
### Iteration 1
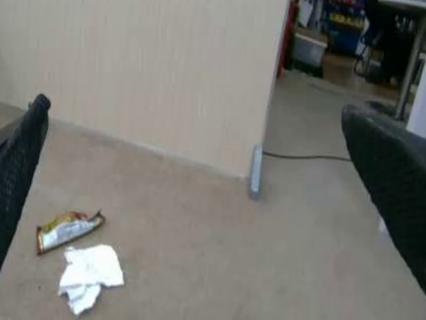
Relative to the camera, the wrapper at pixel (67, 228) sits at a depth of 3 feet.
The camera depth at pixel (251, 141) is 4 feet.
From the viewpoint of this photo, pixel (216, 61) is 4 feet away.

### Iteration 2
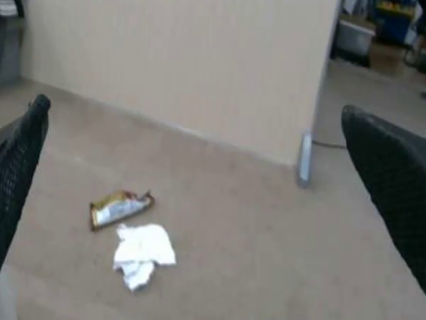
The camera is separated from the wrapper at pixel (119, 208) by 3 feet.
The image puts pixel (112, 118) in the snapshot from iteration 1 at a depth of 4 feet.
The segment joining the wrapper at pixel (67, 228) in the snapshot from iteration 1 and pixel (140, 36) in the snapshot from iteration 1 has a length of 2 feet.
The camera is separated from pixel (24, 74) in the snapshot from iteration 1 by 4 feet.
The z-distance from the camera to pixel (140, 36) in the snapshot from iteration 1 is 4 feet.
